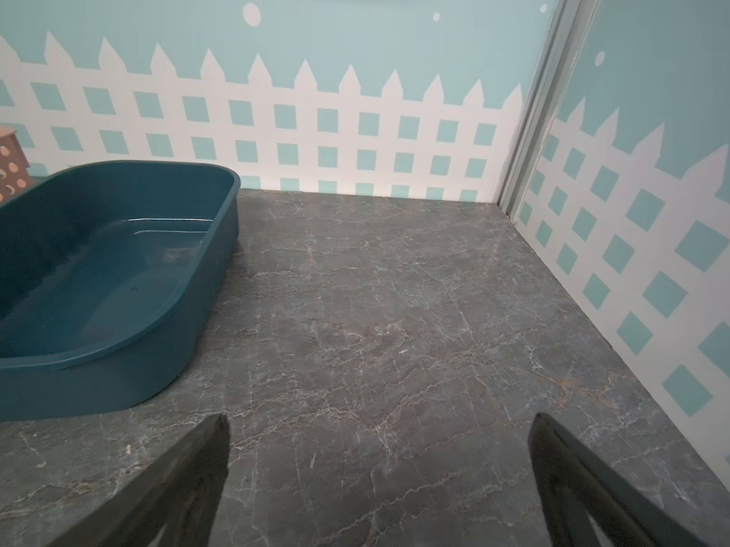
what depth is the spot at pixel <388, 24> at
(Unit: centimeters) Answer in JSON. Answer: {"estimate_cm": 37.8}
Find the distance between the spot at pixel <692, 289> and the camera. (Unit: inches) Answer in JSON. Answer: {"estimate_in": 9.7}
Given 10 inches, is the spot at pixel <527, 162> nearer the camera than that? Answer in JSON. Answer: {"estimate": false}
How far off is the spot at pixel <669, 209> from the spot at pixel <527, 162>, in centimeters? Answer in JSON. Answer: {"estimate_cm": 22.3}
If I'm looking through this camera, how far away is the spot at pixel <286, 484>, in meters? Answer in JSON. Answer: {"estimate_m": 0.179}
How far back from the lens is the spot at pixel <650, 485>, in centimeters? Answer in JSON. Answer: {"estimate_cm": 18.9}
